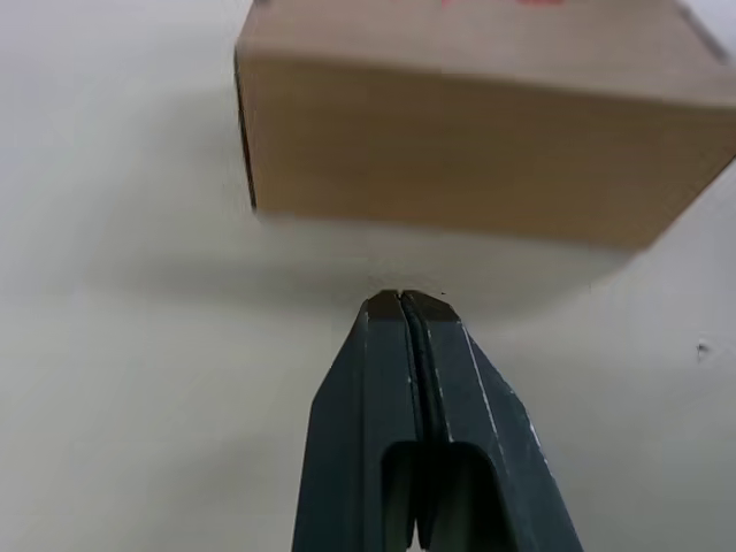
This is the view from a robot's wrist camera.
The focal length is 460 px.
Camera distance of the spot at pixel column 646, row 228?
(A) 54 inches (B) 26 inches (C) 12 inches (D) 6 inches
Answer: D
Does the spot at pixel column 680, row 176 or the spot at pixel column 643, row 261 sit farther from the camera?
(A) the spot at pixel column 643, row 261 (B) the spot at pixel column 680, row 176
Answer: A
Find the distance between the spot at pixel column 534, row 311 and the camera.
(A) 9 inches (B) 3 inches (C) 6 inches
Answer: C
What is the Euclidean distance between the spot at pixel column 469, row 401 and the spot at pixel column 687, row 351?
(A) 4 inches (B) 24 inches (C) 14 inches (D) 8 inches
Answer: A
The spot at pixel column 646, row 228 to the spot at pixel column 680, row 176, how far? I need it in inches. No need to be exact.
Answer: 1 inch
